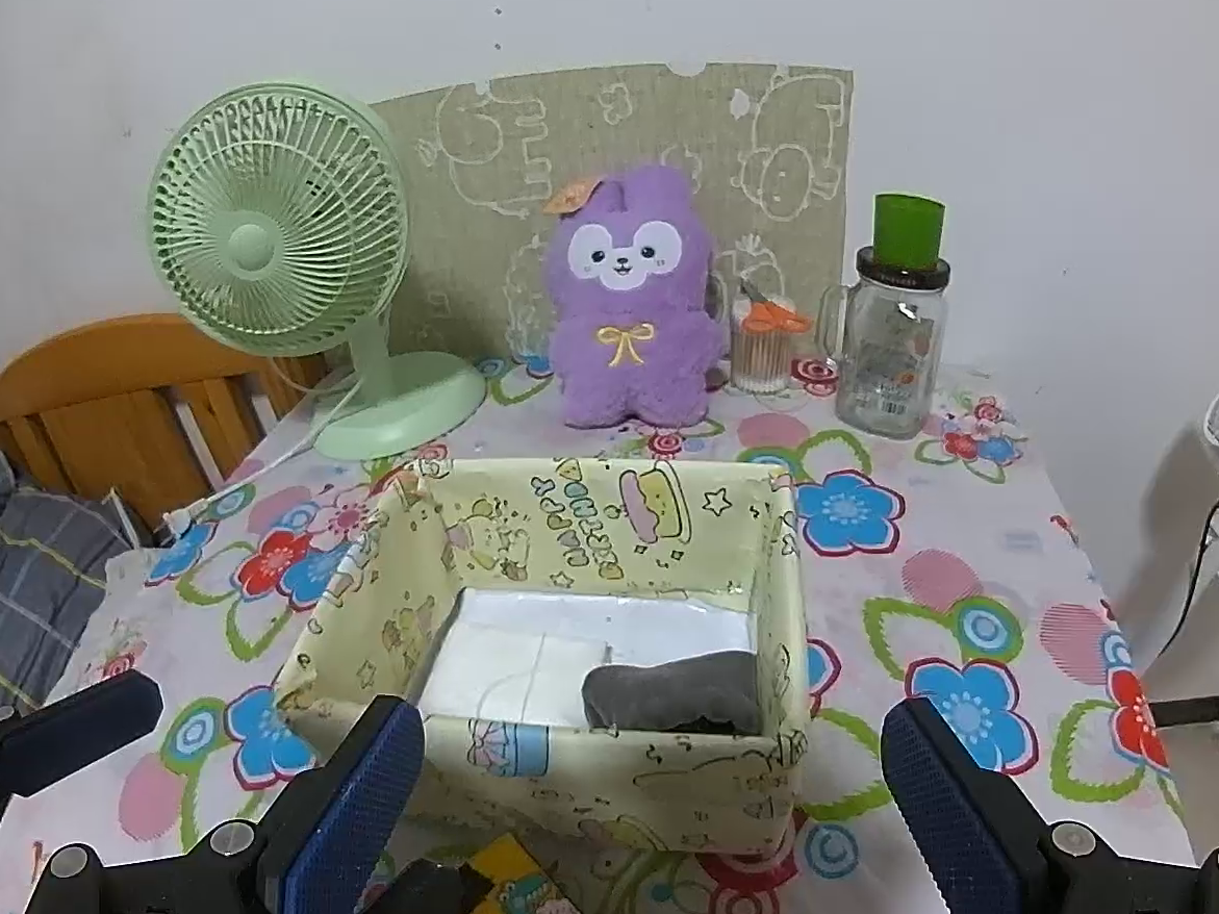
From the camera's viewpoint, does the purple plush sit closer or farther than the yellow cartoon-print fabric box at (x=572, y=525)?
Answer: farther
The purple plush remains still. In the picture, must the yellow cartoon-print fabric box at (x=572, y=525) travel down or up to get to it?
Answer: up
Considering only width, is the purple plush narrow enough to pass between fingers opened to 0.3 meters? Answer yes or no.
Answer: yes
